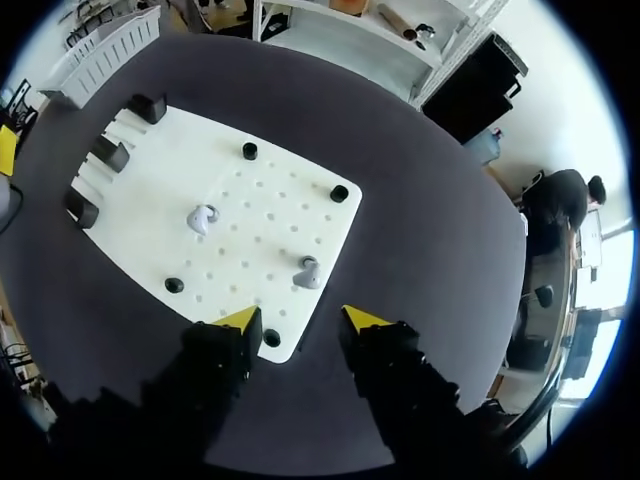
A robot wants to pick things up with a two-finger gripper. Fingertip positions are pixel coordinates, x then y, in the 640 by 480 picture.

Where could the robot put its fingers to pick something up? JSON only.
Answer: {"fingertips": [[184, 227], [229, 227]]}

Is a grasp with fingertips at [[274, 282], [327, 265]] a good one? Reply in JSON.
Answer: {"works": true}

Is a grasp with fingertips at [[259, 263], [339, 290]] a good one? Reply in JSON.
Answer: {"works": true}

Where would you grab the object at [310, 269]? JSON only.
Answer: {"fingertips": [[300, 248], [301, 301]]}

